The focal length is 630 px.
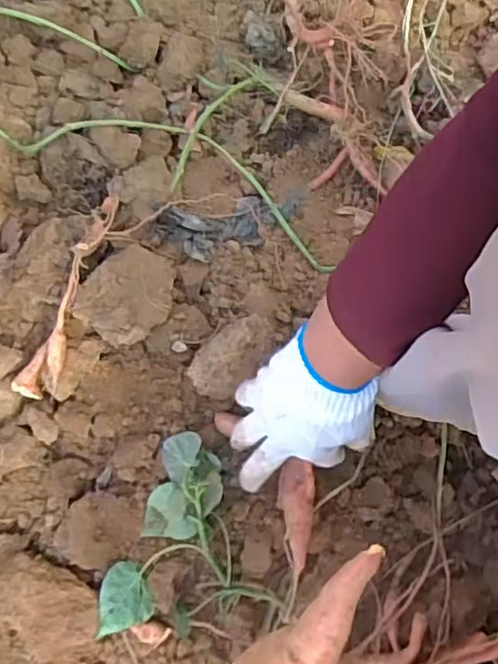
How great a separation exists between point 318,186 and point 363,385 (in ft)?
1.028

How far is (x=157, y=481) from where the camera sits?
0.592 m

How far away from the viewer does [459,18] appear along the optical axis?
0.643m

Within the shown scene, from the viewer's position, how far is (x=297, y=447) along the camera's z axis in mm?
501

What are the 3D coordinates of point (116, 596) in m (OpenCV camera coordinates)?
(-0.102, 0.210, 0.566)

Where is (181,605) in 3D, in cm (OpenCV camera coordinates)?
(-5.0, 22.5, 57.4)

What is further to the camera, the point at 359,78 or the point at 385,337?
the point at 359,78

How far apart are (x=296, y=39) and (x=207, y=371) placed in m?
0.366

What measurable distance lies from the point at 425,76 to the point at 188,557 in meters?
0.532

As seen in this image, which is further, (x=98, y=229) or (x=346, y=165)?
(x=346, y=165)

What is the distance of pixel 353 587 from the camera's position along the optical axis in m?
0.366

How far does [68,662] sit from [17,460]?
169 millimetres

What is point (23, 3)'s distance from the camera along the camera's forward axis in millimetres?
662

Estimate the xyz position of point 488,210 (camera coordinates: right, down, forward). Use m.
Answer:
(0.121, -0.061, 0.294)

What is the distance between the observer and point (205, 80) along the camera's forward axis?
64.7cm

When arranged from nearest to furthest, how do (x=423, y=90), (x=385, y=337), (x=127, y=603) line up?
(x=385, y=337)
(x=127, y=603)
(x=423, y=90)

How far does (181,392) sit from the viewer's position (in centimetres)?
60.9

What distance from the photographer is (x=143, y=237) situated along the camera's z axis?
0.609m

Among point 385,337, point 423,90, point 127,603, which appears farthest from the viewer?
point 423,90

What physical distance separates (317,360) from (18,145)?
385mm

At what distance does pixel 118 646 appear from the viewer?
57.8 centimetres

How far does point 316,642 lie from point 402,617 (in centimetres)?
24.4
